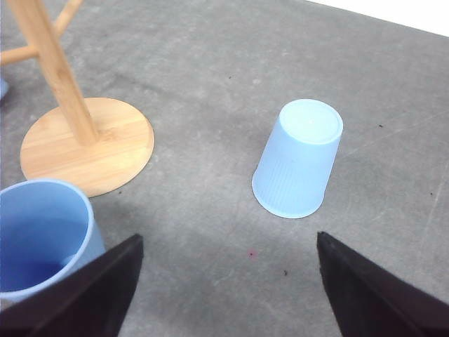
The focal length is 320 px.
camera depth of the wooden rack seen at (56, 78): 28.7cm.
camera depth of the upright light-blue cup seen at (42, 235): 26.4cm.
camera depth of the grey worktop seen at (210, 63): 49.5cm.
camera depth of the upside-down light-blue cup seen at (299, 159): 28.1cm.
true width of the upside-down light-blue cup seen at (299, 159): 6.7cm.
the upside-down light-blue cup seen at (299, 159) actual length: 12.6cm.
